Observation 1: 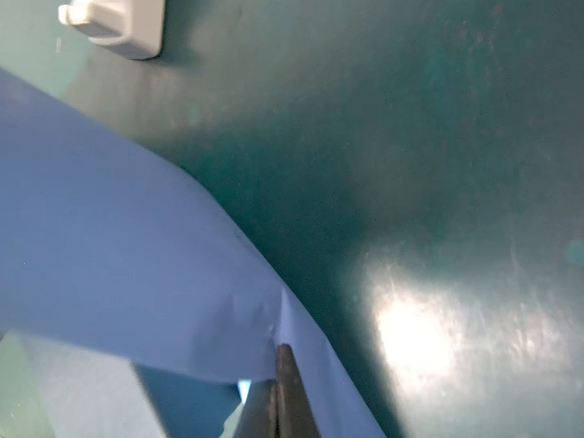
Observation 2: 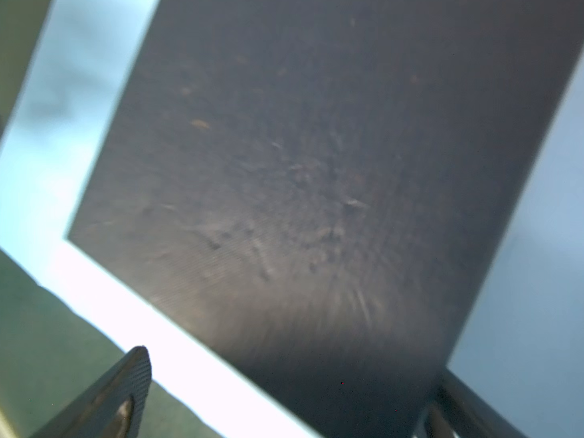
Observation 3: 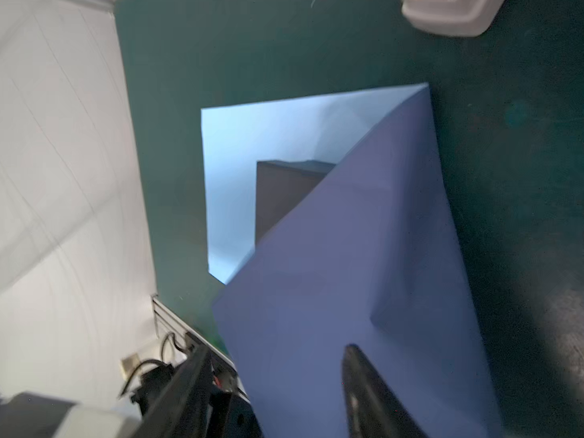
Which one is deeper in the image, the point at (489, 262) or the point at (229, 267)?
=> The more distant is the point at (229, 267).
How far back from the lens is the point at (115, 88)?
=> Somewhere near 0.63m.
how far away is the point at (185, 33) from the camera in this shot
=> Maybe 0.41m.
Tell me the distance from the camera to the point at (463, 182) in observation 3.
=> I'd estimate 0.20m.
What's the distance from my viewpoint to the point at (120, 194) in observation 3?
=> That's 0.67m.
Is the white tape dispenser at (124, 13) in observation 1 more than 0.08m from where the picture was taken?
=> yep
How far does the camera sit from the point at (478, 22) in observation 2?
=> 0.08m from the camera.
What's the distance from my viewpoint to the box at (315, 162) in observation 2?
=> The depth is 0.08m.
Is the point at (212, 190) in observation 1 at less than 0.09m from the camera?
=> nope
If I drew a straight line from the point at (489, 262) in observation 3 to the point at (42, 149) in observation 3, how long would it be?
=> The distance is about 0.79m.
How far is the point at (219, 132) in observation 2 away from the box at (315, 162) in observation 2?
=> 0.04m or so.
